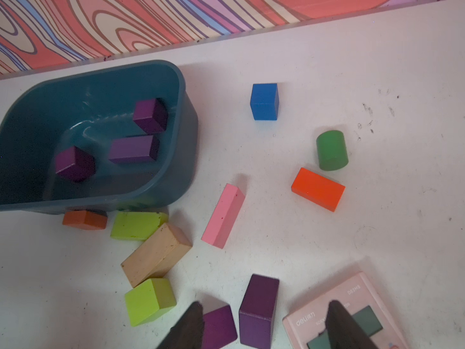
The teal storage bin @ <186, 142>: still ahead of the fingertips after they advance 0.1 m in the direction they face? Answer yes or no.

Yes.

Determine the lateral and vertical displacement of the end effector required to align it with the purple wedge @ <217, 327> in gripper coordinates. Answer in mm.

Left: 44 mm, down: 106 mm.

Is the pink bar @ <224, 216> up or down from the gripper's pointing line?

Down.

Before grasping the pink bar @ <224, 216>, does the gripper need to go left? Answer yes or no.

Yes.

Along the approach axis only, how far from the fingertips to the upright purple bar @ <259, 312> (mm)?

Approx. 60 mm.

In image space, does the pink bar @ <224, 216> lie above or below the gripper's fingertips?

Above.

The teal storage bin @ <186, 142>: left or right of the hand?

Left.

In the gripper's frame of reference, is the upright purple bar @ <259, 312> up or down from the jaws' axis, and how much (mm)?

Down: 82 mm.

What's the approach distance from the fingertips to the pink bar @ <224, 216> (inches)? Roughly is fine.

Approx. 5 in.

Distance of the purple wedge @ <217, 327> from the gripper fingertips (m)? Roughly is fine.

Approx. 0.13 m.

